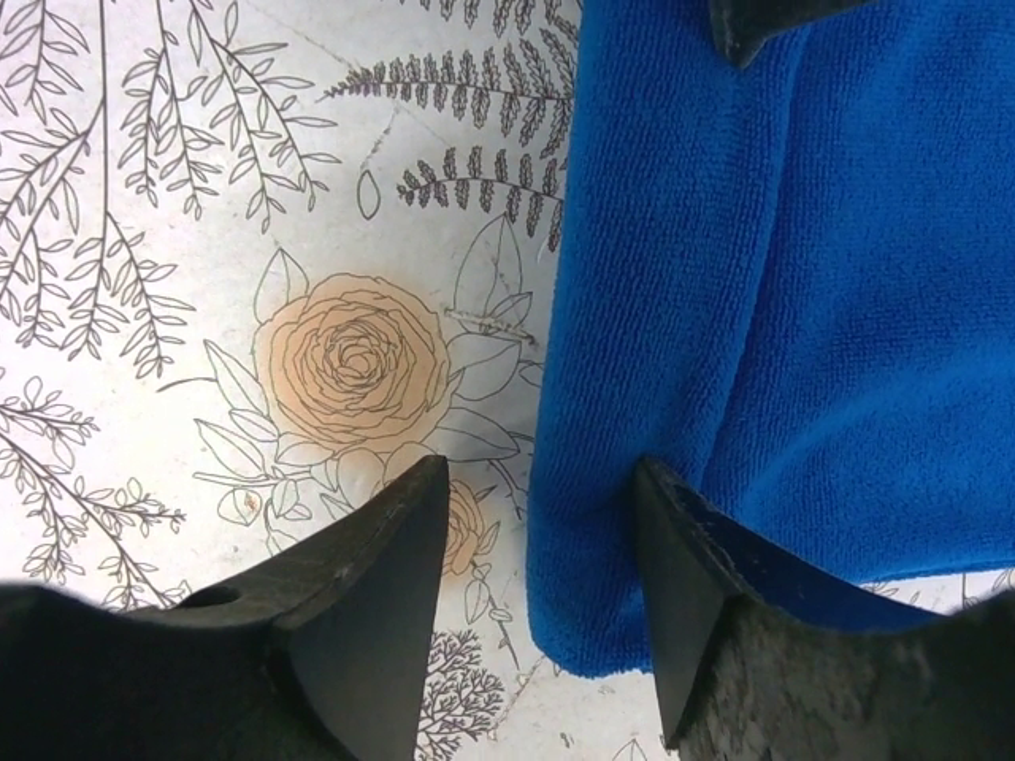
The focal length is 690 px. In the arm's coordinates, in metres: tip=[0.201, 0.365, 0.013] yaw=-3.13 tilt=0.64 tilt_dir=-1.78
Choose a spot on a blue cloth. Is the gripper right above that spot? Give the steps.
Blue cloth: at (879, 324)
Where the gripper would land: (538, 468)
Gap right in the image ~ 0.070 m
Gap up in the image ~ 0.031 m
Image right, in the arm's axes = (cos(yaw), sin(yaw)) = (cos(-3.13), sin(-3.13)) = (-1.000, -0.012)
Image up, in the arm's axes = (-sin(yaw), cos(yaw)) = (0.012, -1.000)
Move = gap right * image right + gap up * image up = 0.070 * (-1.000, -0.012) + 0.031 * (0.012, -1.000) = (-0.070, -0.032) m
Target = tip + move = (0.201, 0.365) + (-0.070, -0.032) = (0.131, 0.333) m
Distance to move = sqrt((-0.070)**2 + (-0.032)**2) = 0.077 m
Lined up (within 0.02 m)? 0.077 >= 0.02, so no
